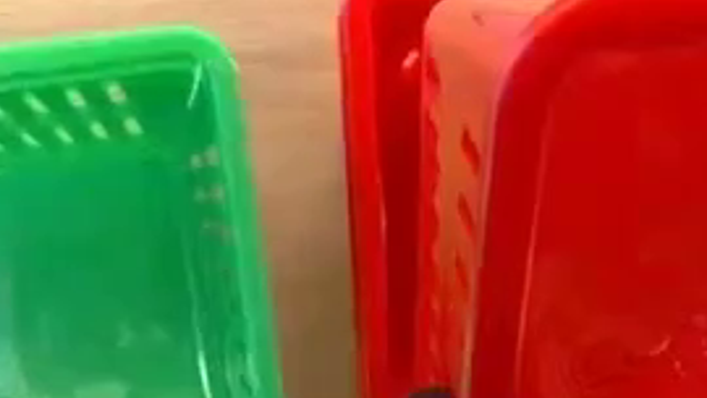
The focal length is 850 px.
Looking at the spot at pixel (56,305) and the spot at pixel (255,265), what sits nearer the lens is the spot at pixel (255,265).
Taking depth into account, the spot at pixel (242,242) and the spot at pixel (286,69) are 3.1in apart.
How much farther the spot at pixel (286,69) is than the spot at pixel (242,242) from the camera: 2.7in.
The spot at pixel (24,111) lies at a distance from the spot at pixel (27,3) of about 2.2in.
